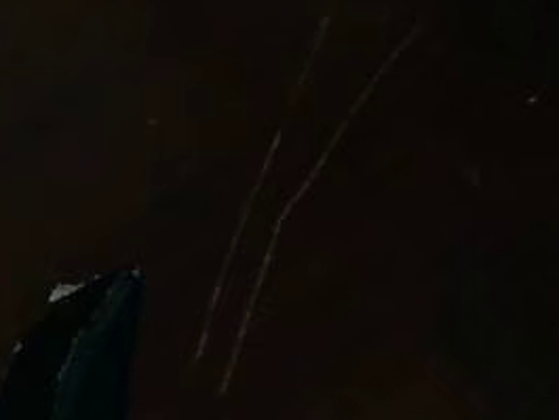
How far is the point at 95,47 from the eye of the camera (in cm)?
24.3

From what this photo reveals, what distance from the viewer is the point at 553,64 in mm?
204

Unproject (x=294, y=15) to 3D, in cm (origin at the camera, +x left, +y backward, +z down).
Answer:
(-0.4, -23.3, -5.3)

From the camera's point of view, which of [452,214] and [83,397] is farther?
[452,214]

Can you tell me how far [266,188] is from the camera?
20.1cm

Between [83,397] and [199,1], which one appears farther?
[199,1]

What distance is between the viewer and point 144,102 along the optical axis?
0.226 metres

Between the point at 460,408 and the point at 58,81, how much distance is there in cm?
14.2

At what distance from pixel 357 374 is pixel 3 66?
143mm

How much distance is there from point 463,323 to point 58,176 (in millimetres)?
107

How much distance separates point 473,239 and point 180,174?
2.82 inches

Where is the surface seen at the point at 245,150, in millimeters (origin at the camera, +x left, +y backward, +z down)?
(8, -209, -15)

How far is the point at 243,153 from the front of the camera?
0.209 meters

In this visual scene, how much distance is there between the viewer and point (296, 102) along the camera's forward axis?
0.215 metres

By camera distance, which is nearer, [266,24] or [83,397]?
[83,397]

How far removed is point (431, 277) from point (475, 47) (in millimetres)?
66

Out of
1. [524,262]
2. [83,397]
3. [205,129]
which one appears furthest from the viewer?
[205,129]

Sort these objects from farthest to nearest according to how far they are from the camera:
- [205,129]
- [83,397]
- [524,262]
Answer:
1. [205,129]
2. [524,262]
3. [83,397]

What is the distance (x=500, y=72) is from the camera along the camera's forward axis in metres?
0.207

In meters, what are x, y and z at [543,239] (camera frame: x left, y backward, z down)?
(-0.054, -0.178, 0.006)

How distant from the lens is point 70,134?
0.738ft

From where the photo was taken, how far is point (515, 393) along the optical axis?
0.160 meters

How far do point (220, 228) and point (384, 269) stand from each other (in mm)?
39
